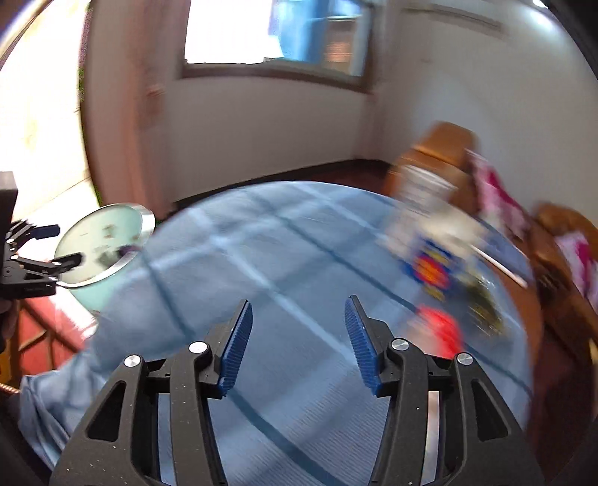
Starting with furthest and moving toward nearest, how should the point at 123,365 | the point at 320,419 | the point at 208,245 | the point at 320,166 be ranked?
the point at 320,166, the point at 208,245, the point at 320,419, the point at 123,365

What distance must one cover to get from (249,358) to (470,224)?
294 millimetres

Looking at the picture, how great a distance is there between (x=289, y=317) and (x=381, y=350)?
0.17m

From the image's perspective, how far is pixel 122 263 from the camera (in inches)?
10.05

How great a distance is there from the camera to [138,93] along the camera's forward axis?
0.68 metres

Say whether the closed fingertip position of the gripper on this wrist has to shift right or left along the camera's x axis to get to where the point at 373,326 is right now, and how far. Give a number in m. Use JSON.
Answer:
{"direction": "right", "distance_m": 0.031}

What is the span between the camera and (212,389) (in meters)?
0.06

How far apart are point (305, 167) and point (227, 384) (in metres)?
2.03

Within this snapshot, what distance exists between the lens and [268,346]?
0.661 feet

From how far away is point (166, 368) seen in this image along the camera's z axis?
0.07m

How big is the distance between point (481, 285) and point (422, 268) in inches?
4.43

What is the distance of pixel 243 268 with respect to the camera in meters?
0.27

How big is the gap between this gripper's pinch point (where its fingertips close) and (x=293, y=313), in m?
0.11

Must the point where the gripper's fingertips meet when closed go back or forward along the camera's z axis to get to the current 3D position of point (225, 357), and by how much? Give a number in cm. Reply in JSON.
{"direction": "back", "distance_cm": 5.7}

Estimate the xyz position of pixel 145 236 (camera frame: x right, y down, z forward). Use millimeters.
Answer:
(-230, -13, 300)

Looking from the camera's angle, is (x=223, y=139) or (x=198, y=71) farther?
(x=223, y=139)

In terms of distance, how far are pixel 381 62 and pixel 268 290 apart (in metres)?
2.48

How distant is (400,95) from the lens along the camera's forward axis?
1910 mm

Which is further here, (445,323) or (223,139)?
(223,139)

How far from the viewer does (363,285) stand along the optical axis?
0.28 meters

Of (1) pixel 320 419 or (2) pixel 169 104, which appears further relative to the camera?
(2) pixel 169 104

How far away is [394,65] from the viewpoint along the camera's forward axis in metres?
1.77

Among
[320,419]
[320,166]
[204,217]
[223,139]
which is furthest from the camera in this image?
[320,166]

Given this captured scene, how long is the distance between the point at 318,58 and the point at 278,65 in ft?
1.44

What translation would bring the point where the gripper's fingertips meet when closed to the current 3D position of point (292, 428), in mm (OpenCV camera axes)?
(-4, 110, 11)

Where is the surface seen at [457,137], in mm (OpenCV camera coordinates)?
(959, -642, 1010)

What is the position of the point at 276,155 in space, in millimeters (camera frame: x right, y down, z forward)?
(-147, -680, 1662)
